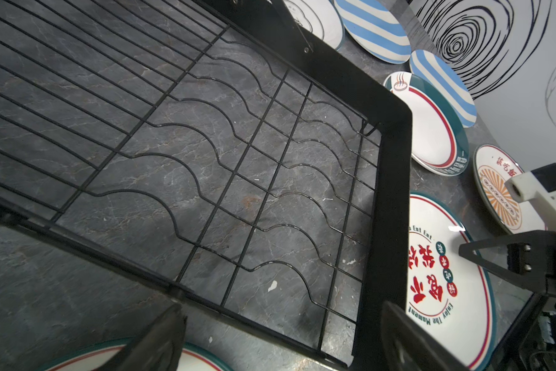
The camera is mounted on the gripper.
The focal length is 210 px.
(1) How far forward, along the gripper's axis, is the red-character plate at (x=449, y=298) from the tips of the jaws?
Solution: 0.127 m
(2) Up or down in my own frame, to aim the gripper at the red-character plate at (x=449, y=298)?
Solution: down
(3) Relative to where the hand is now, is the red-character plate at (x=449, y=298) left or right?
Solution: right
